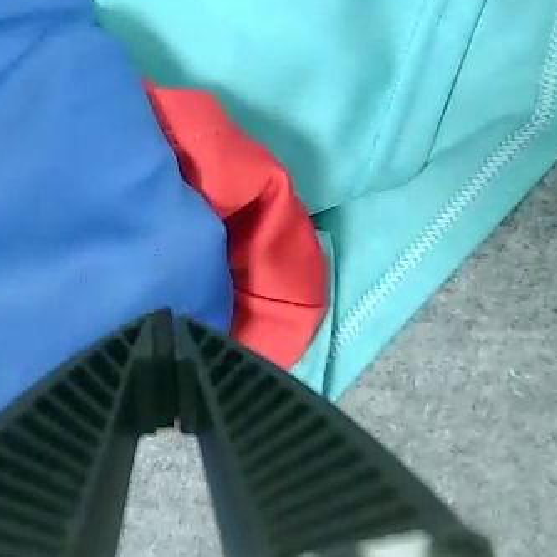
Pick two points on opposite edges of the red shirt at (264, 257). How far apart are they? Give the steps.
Actual size: about 8.0 cm
Endpoints: (207, 94), (300, 357)
Size in the image = sqrt((300 - 207)^2 + (357 - 94)^2) = 279 px
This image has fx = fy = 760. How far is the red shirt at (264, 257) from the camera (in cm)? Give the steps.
Depth = focal length * actual size / size in the image = 760 * 8.0 / 279 = 21.8 cm
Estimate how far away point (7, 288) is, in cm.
18.8
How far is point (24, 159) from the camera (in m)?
0.197
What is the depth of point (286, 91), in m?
0.221
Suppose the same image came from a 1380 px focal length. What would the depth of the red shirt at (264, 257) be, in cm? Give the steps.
Depth = focal length * actual size / size in the image = 1380 * 8.0 / 279 = 39.6 cm
